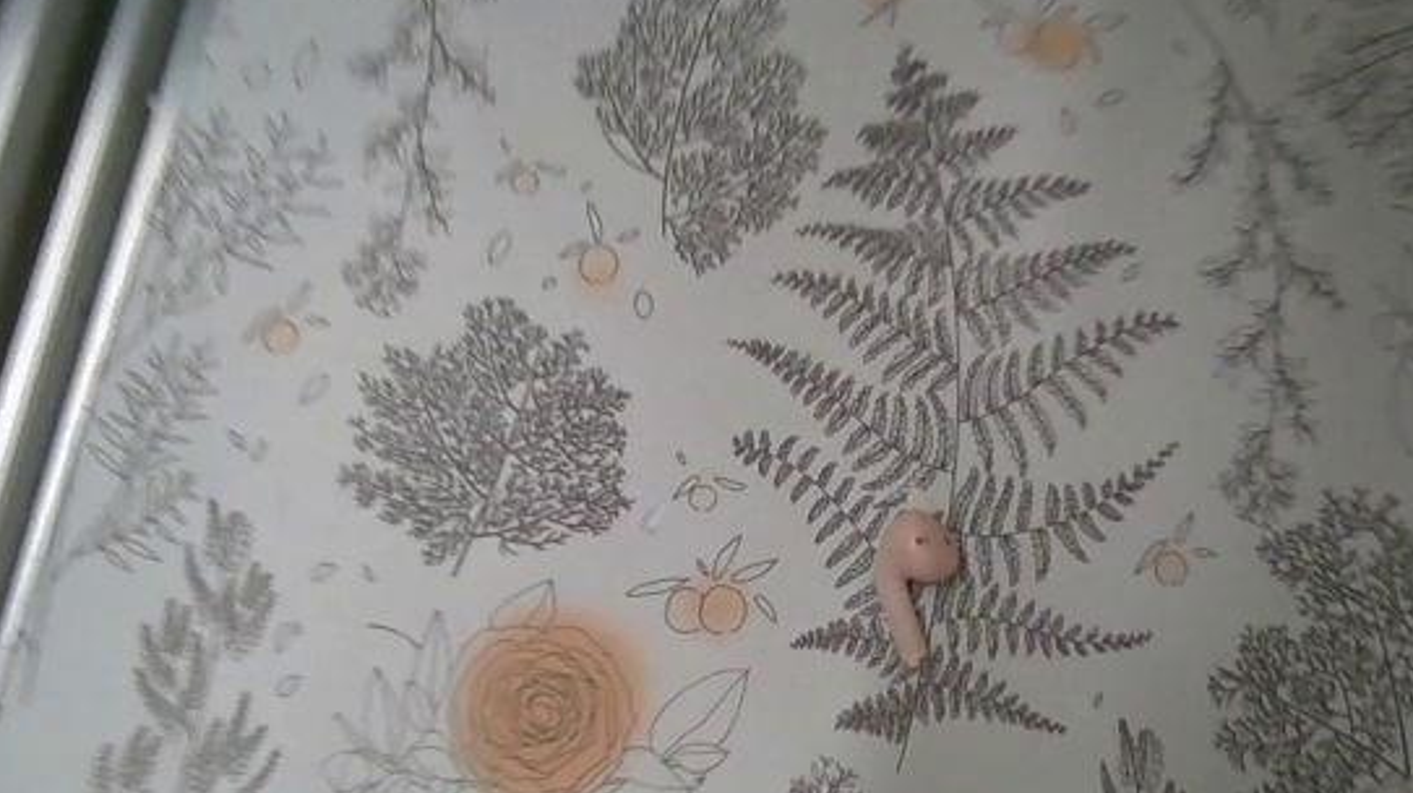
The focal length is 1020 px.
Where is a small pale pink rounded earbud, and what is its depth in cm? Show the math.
Position in the image: (913, 549)
Opposite edges: (890, 631), (935, 514)
Size in pixels = √((935 − 890)² + (631 − 514)²) = 125 px
Physical size ≈ 2.7 cm
Depth = focal length × physical size / size in pixels = 1020 × 2.7 / 125 = 22.0 cm
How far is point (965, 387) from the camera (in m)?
0.23
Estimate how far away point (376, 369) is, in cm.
22.5
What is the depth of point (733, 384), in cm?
22.7
